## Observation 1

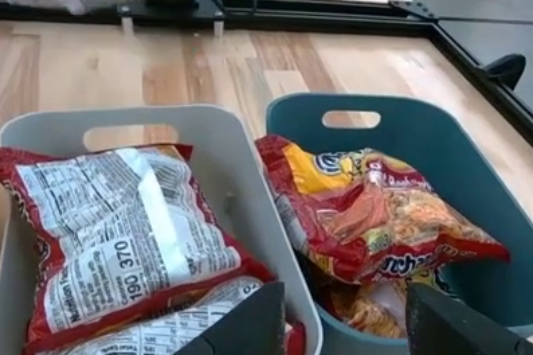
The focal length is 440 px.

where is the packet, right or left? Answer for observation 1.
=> Right.
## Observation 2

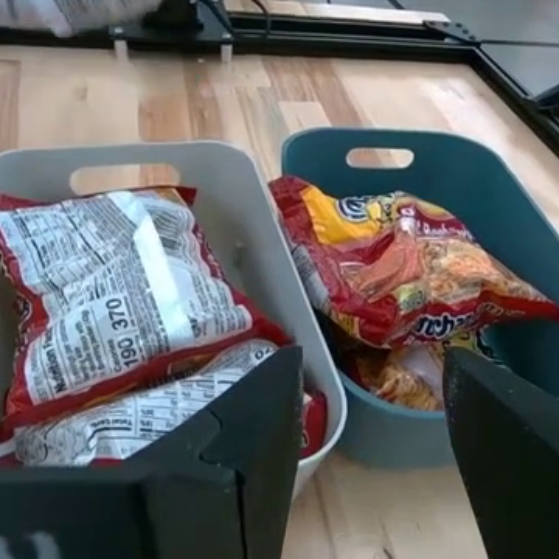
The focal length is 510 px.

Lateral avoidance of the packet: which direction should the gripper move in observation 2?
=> Left.
